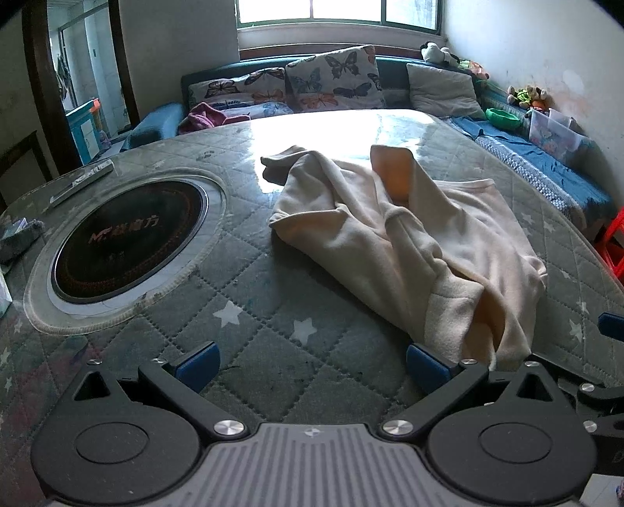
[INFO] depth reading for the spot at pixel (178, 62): 129 centimetres
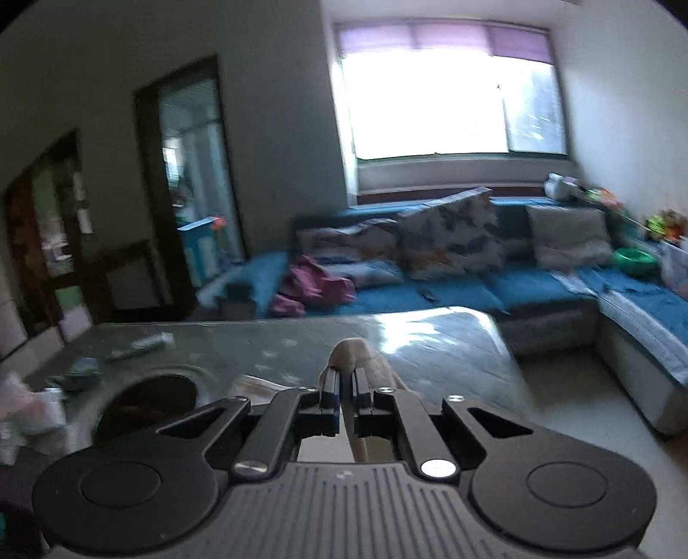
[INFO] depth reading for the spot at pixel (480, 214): 166 centimetres
